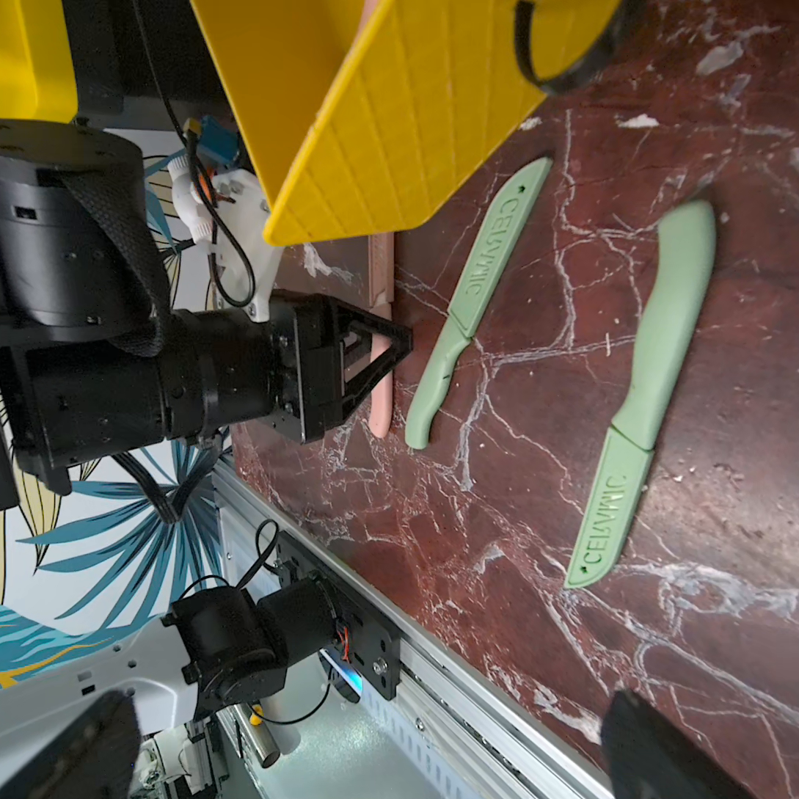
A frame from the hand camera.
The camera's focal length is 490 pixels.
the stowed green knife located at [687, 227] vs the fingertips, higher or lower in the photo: Higher.
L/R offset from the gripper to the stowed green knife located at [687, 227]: 4.4 in to the right.
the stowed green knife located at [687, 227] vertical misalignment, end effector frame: 2.8 in up.
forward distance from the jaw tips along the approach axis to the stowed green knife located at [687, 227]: 4.9 in.
